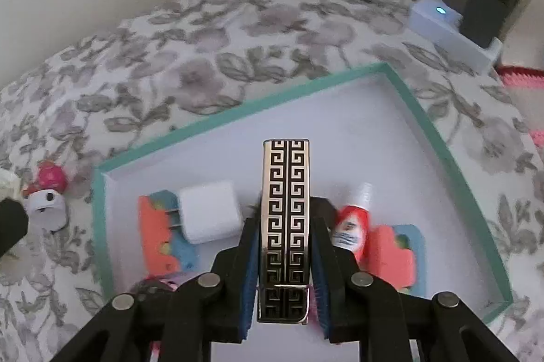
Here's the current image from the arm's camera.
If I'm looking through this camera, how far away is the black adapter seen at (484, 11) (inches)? 7.9
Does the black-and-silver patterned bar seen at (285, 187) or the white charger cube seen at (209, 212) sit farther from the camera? white charger cube
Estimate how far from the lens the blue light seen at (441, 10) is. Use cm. 26.4
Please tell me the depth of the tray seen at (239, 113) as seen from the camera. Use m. 0.239
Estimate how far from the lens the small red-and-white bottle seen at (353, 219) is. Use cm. 18.6
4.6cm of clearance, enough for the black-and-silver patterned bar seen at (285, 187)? yes
